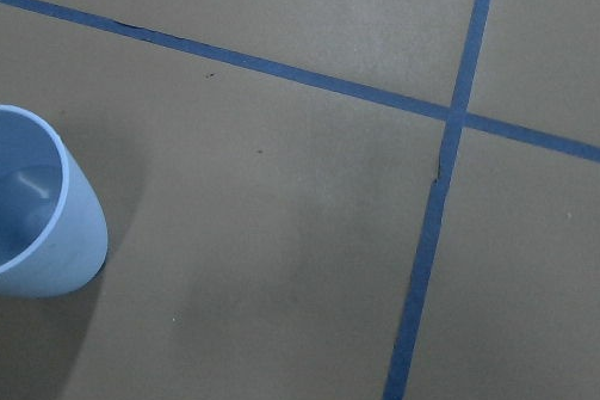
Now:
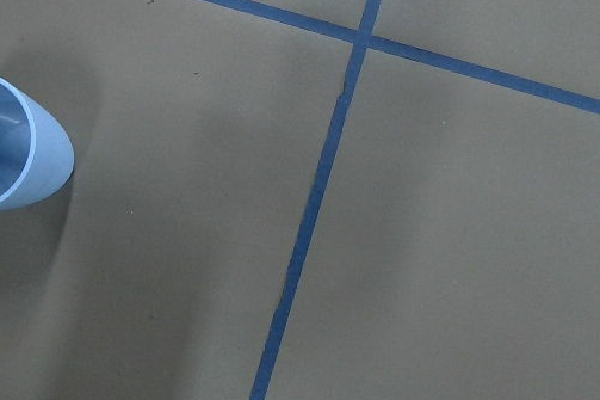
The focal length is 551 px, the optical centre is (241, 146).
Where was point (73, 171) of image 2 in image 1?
[104, 263]
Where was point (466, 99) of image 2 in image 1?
[594, 188]
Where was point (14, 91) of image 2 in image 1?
[53, 134]
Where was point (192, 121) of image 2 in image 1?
[254, 206]
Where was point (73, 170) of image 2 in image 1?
[104, 262]
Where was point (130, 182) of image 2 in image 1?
[174, 278]
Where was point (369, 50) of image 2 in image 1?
[465, 130]
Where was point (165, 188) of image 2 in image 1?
[217, 287]
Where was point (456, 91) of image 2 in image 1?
[579, 178]
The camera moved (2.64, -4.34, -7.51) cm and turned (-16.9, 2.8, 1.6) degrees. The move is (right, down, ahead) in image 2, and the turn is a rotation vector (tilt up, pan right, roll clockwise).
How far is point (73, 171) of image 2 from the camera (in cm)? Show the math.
Match in image 1: (104, 263)
Lens distortion: small
Corrected for the turn = (104, 263) rotated by (16.9, -2.8, -1.6) degrees = (79, 103)
Parallax in y = 103 - 171 = -68 px
Pixels from centre = 103 - 146 = -43 px
Depth = (focal length * move down - pixels from centre * move ahead) / parallax = (551 * (-4.34) - (-43) * (-7.51)) / (-68) = (-2391.34 - 322.93) / (-68) = -2714.27 / (-68) = 39.9 cm
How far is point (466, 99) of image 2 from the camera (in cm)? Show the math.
Match in image 1: (594, 188)
Lens distortion: small
Corrected for the turn = (594, 188) rotated by (16.9, -2.8, -1.6) degrees = (564, 15)
Parallax in x = 564 - 466 = 98 px
Pixels from centre = 564 - 241 = 323 px
Depth = (focal length * move right - pixels from centre * move ahead) / parallax = (551 * 2.64 - 323 * (-7.51)) / 98 = (1454.64 - (-2425.73)) / 98 = 3880.37 / 98 = 39.6 cm
